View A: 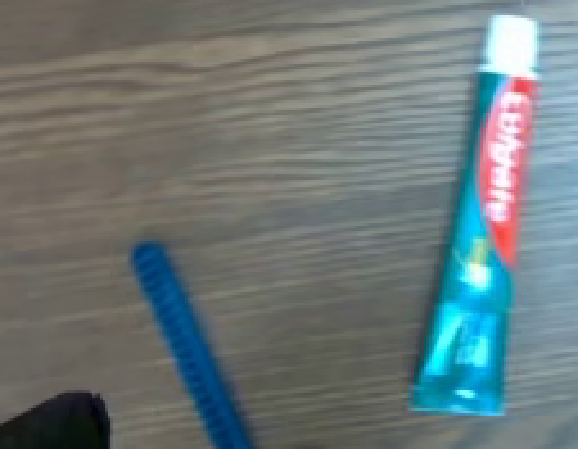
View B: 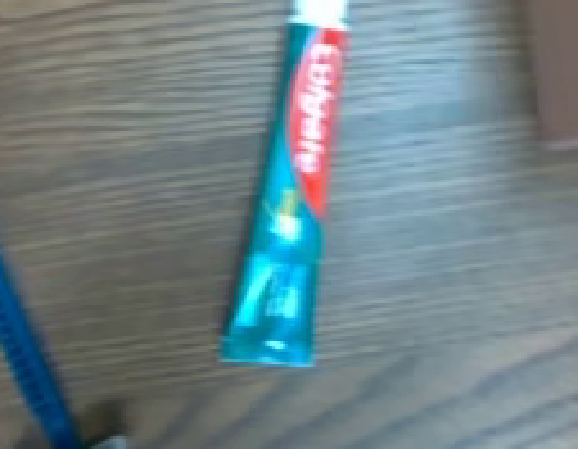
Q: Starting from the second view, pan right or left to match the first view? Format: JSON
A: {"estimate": "left"}
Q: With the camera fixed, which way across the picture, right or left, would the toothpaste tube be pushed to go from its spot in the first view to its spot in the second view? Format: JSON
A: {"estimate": "left"}
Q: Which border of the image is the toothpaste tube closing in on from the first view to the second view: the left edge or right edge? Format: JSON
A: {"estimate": "left edge"}
